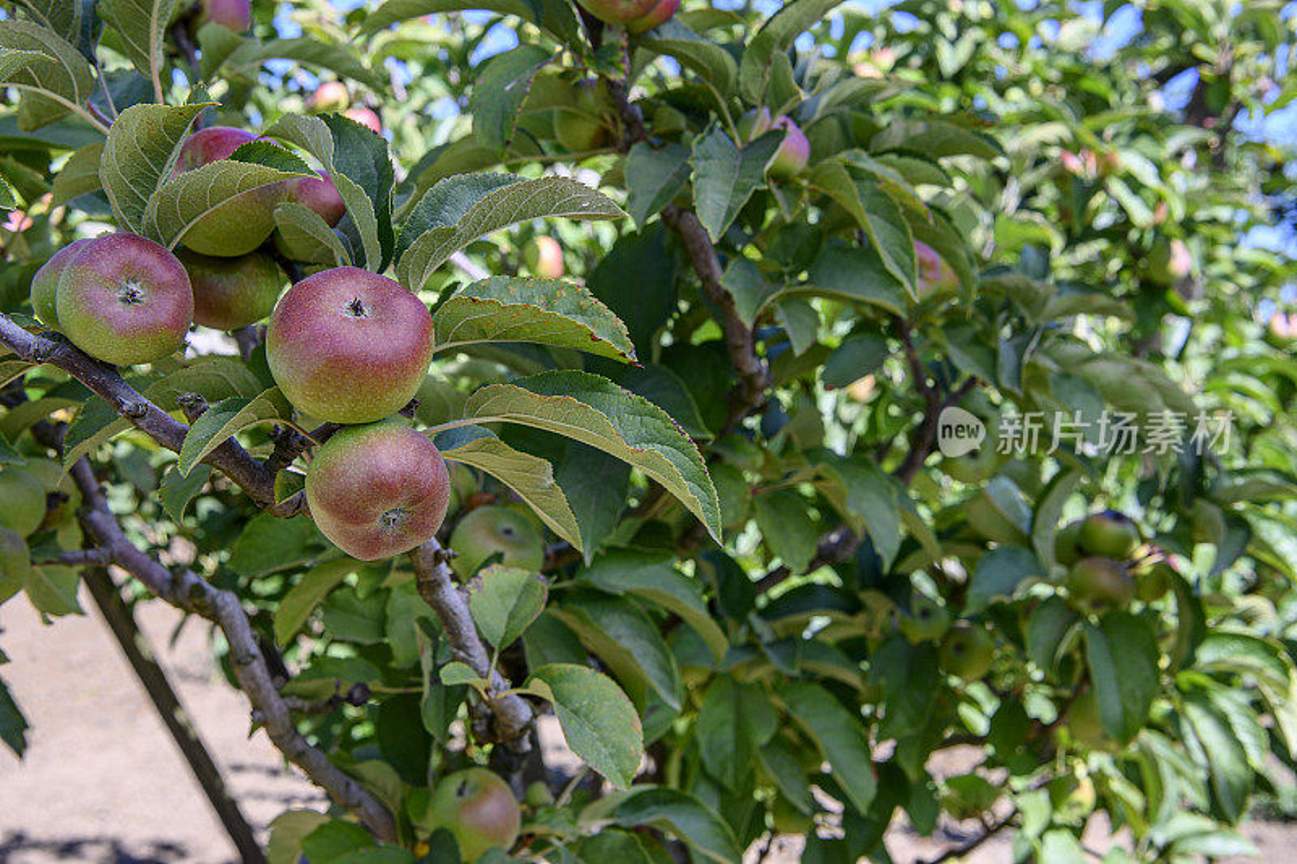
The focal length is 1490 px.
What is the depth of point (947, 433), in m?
1.006
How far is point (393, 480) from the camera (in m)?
0.547
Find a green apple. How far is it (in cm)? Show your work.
Location: (475, 811)
Edges: (433, 790), (516, 835)
Size in pixels = sqrt((516 - 433)^2 + (835 - 790)^2) = 94 px
True size ≈ 4.8 cm
Distance from the camera = focal length * true size / size in pixels = 1490 * 4.8 / 94 = 76.1 cm
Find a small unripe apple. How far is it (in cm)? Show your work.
Location: (349, 346)
Edges: (266, 344), (432, 347)
Size in pixels = sqrt((432 - 266)^2 + (347 - 344)^2) = 166 px
True size ≈ 6.0 cm
Distance from the camera = focal length * true size / size in pixels = 1490 * 6.0 / 166 = 53.9 cm
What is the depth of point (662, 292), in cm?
84.8
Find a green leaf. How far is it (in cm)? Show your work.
Location: (607, 430)
Edges: (490, 384), (710, 479)
Size in pixels = sqrt((710 - 490)^2 + (479 - 384)^2) = 240 px
True size ≈ 9.3 cm
Distance from the camera = focal length * true size / size in pixels = 1490 * 9.3 / 240 = 57.7 cm
